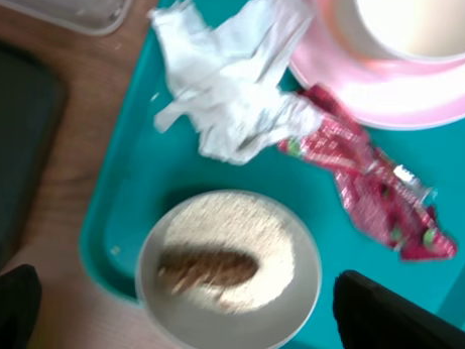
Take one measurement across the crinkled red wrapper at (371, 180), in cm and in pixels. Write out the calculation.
Actual size: about 4.8 cm
Edge pixels: (344, 208), (391, 161)
Size in the image = sqrt((391 - 344)^2 + (208 - 161)^2) = 66 px
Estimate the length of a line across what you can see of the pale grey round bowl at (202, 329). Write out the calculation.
Actual size: about 11.9 cm
Edge pixels: (137, 269), (320, 269)
Size in the image = 320 - 137 = 183 px
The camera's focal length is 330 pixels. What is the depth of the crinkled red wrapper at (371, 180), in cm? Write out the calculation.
Depth = focal length * actual size / size in the image = 330 * 4.8 / 66 = 24.0 cm
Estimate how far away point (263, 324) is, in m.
0.237
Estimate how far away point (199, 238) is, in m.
0.246
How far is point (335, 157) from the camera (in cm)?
22.2
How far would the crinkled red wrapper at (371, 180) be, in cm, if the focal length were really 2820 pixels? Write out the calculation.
Depth = focal length * actual size / size in the image = 2820 * 4.8 / 66 = 205.1 cm
